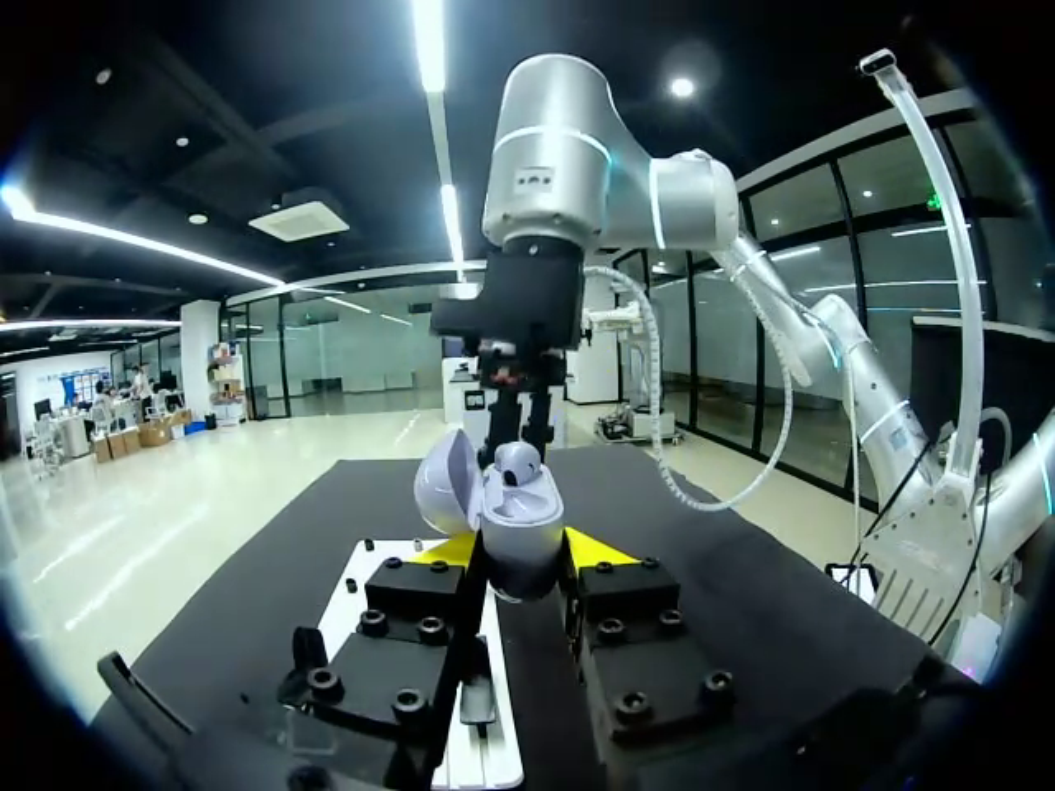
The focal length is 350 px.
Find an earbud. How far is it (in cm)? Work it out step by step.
Location: (518, 460)
Opposite edges: (495, 463), (541, 463)
Apparent size = 541 - 495 = 46 px
Real size ≈ 1.5 cm
Distance from the camera = focal length * real size / apparent size = 350 * 1.5 / 46 = 11.4 cm
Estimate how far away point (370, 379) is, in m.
4.826
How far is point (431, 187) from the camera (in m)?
2.893
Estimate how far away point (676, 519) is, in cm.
41.1
